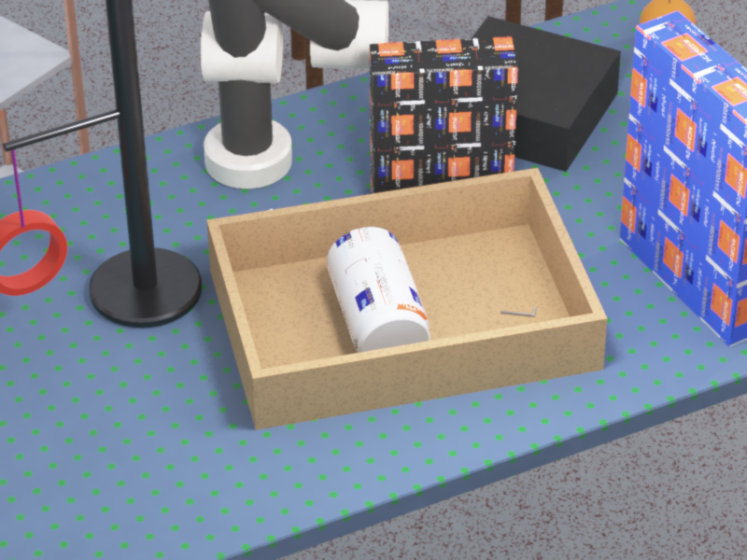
In camera coordinates, the point at (453, 389) has a depth of eight feet.
The z-distance from the camera to the jar at (376, 290) is eight feet.
The 3D distance between the point at (132, 295) and the jar at (376, 290) comes to one foot.
Between the point at (453, 389) and the box at (441, 111), the distance is one foot.
The estimated distance from the point at (171, 22) to the point at (598, 376) is six feet.
In camera coordinates, the box at (441, 111) has a depth of nine feet.
Between the point at (430, 28) and the point at (598, 376), the one lying at greater depth is the point at (430, 28).
